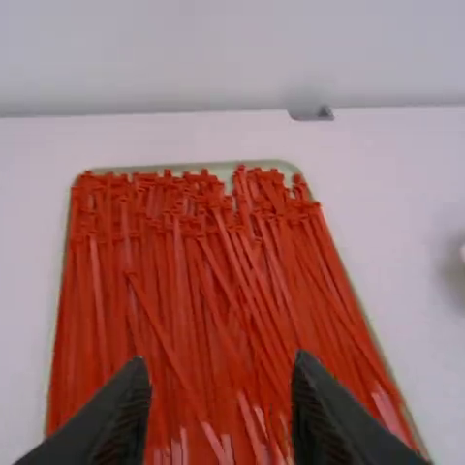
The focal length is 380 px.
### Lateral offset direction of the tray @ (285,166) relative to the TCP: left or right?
The tray @ (285,166)? right.

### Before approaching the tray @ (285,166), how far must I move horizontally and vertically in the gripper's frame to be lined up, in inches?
Go 3.1 inches right and 2.1 inches down.

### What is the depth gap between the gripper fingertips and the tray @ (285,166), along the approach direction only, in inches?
14.8 inches along the approach axis.

